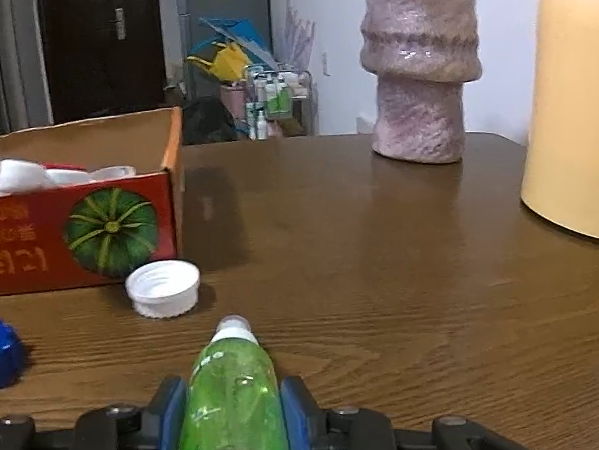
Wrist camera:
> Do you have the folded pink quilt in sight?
No
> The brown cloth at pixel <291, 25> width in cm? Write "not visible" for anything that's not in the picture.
not visible
